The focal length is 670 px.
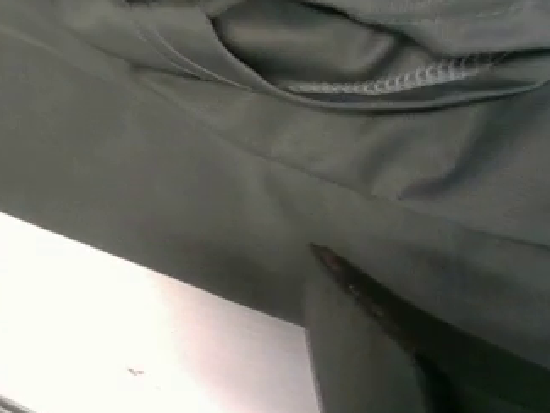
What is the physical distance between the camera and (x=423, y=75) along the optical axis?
0.662ft

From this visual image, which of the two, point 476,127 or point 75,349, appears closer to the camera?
point 476,127

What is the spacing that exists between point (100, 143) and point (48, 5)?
0.055 meters

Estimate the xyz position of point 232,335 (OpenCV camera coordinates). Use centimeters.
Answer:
(-1.6, 4.8, 25.0)

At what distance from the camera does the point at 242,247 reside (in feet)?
0.777

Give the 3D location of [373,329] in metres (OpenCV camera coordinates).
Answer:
(0.014, 0.018, 0.102)

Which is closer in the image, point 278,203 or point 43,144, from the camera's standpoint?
point 278,203

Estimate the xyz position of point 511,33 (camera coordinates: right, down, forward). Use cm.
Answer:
(6.4, -4.8, 19.2)

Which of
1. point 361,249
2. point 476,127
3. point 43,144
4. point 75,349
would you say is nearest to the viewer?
point 476,127

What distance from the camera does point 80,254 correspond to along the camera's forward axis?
263mm

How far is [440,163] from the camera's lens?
0.208 m

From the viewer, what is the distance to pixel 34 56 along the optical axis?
24.3cm

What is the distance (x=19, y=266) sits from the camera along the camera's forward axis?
27.5 centimetres

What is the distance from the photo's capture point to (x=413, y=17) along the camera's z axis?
19.8cm

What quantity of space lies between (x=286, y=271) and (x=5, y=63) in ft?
0.446

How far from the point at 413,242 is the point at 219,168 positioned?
6.8 centimetres

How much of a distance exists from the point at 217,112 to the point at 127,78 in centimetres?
3.7

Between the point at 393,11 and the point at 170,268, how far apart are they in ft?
0.395

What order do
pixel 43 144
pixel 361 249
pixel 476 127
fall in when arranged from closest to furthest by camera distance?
pixel 476 127, pixel 361 249, pixel 43 144

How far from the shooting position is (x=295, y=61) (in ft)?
0.696

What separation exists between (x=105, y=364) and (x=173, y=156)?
0.326 feet

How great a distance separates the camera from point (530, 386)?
0.254 ft

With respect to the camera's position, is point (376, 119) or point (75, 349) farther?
point (75, 349)
